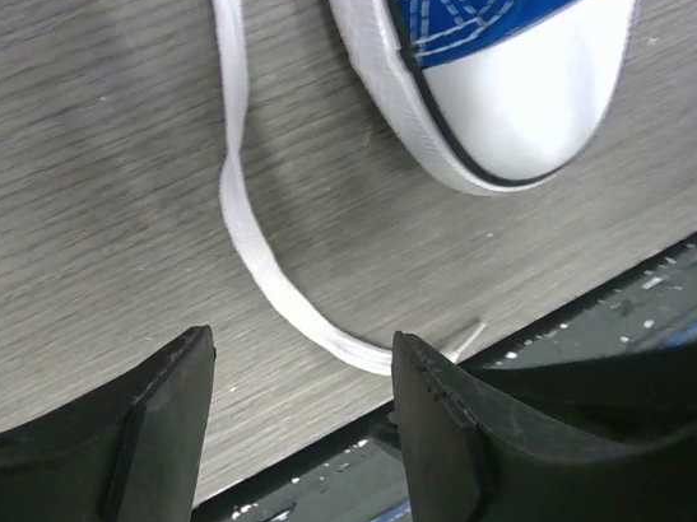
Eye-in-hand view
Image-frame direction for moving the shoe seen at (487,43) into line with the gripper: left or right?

left

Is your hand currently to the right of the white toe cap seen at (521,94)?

no

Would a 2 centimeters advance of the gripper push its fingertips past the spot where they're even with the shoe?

no

